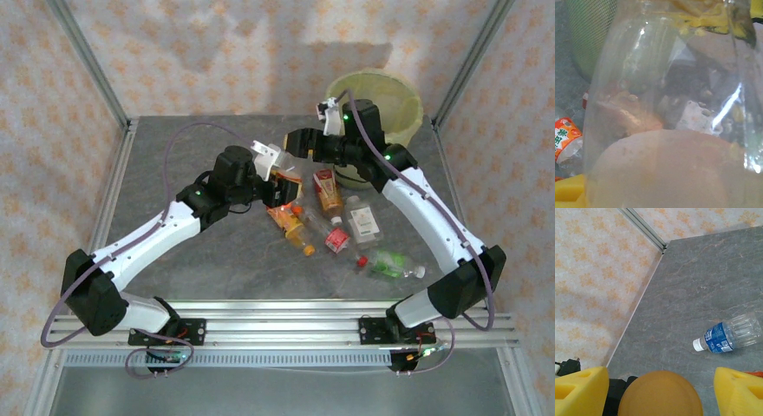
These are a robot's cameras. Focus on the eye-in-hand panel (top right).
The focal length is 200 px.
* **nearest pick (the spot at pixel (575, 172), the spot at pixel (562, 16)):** spot at pixel (575, 172)
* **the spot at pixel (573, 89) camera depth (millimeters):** 396
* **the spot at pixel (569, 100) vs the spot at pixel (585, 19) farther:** spot at pixel (569, 100)
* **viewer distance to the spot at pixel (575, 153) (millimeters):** 282
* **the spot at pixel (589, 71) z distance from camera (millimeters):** 391
